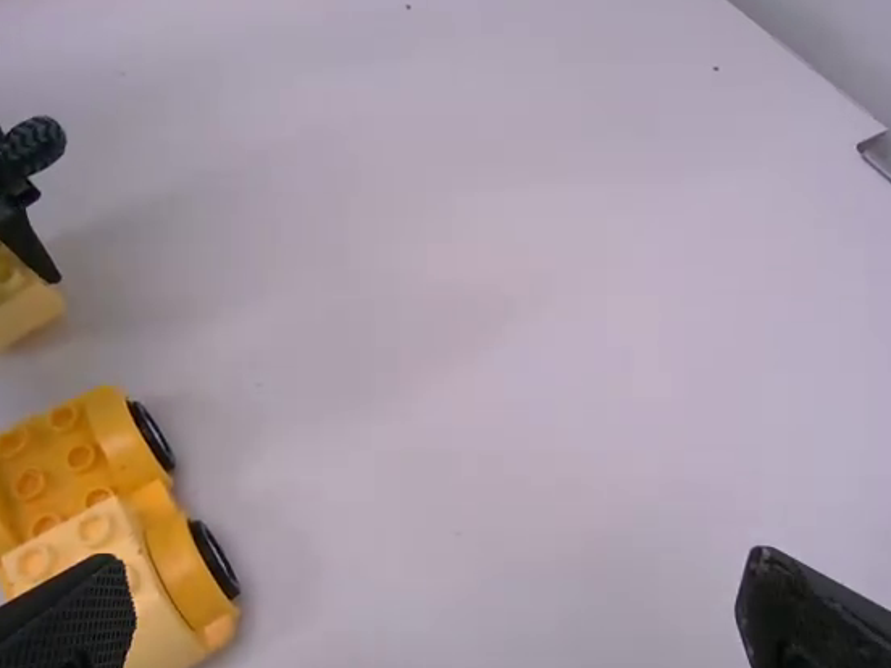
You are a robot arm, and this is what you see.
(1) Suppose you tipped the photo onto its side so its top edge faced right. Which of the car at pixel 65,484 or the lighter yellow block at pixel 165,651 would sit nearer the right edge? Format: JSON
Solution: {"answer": "the car"}
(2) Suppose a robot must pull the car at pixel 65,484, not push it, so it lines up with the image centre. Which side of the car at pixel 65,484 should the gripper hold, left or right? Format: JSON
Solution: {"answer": "right"}
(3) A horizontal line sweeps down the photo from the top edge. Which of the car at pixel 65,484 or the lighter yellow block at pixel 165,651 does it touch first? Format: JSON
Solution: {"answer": "the car"}
